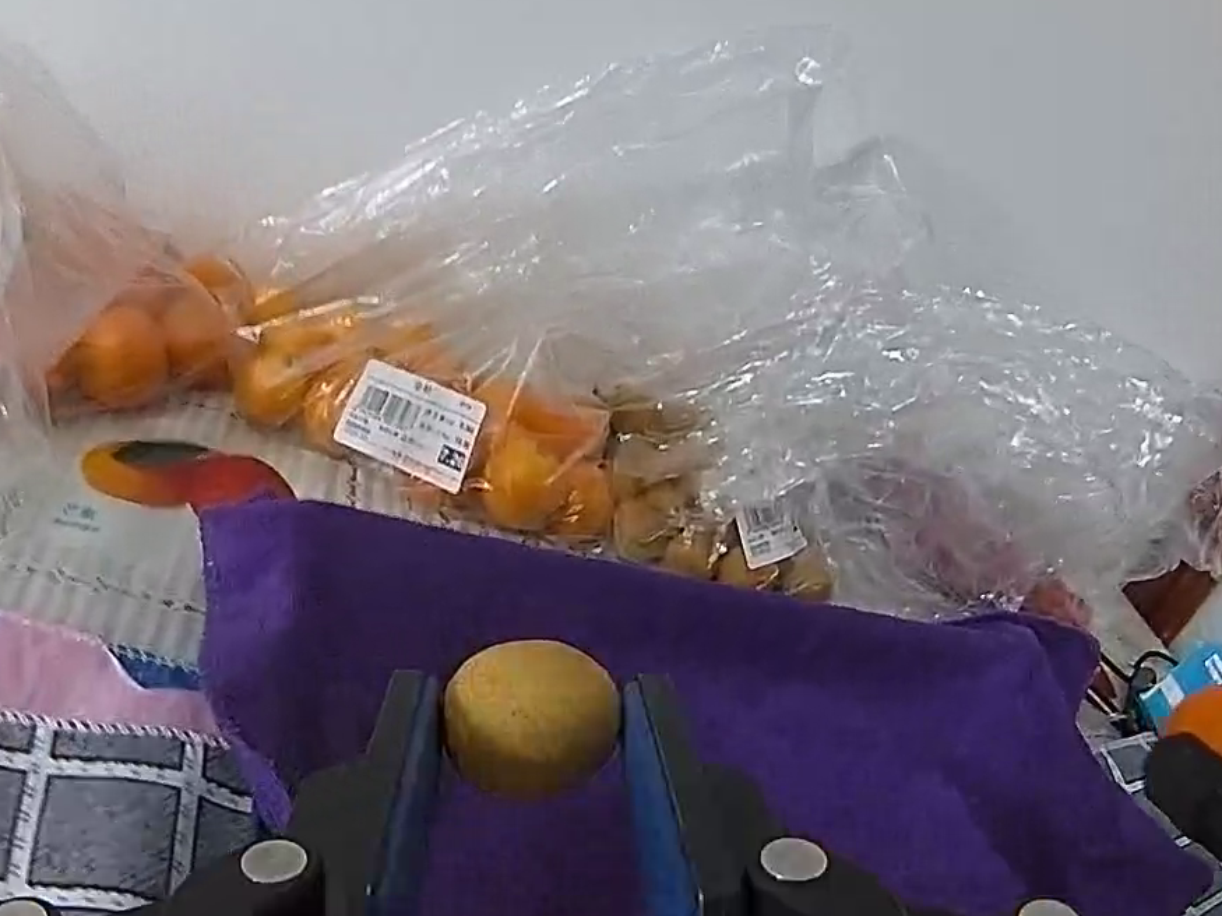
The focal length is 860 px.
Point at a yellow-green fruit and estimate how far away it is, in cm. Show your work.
Position in the image: (531, 710)
Opposite edges: (530, 641), (530, 796)
Size in the image = 796 - 641 = 155 px
Actual size ≈ 2.2 cm
Depth = focal length * actual size / size in the image = 860 * 2.2 / 155 = 12.2 cm
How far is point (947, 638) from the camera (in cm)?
33.5
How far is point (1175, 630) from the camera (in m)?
0.577
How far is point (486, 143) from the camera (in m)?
0.313
